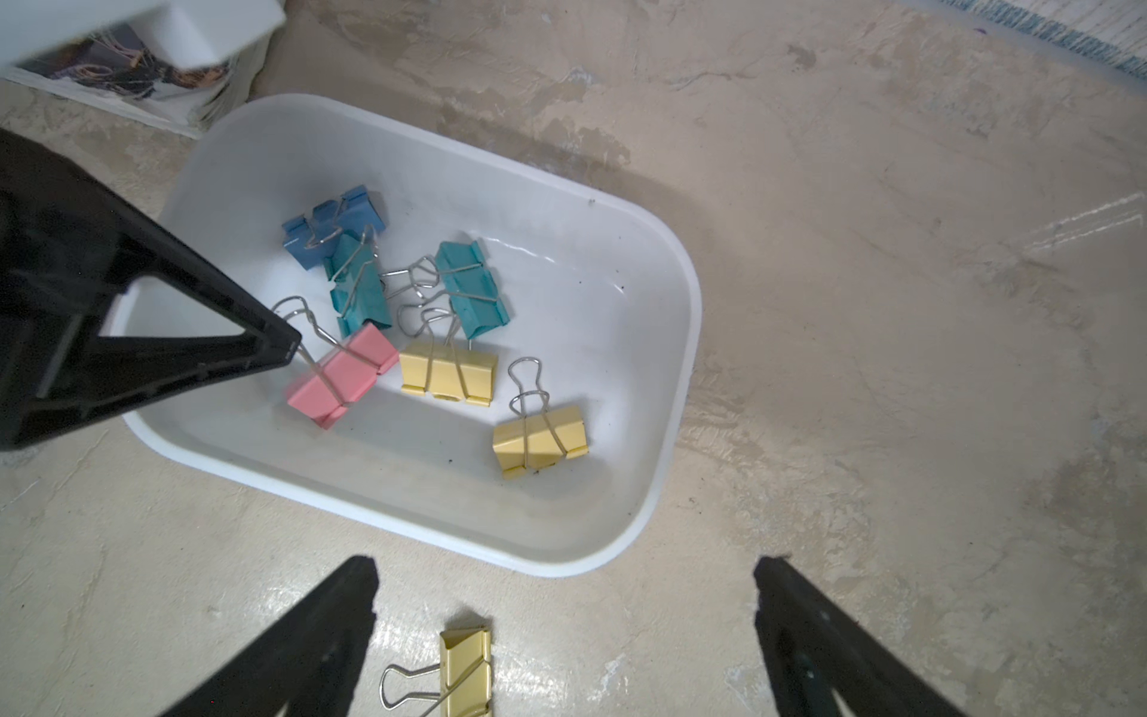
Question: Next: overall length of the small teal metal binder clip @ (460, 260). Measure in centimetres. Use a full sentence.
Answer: The physical length of the small teal metal binder clip @ (460, 260) comes to roughly 5.8 cm.

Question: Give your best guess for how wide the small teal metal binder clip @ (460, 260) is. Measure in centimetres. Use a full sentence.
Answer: The width of the small teal metal binder clip @ (460, 260) is 2.8 cm.

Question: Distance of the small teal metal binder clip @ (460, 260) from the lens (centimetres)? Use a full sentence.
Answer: The estimated depth of the small teal metal binder clip @ (460, 260) from the camera is 25.0 cm.

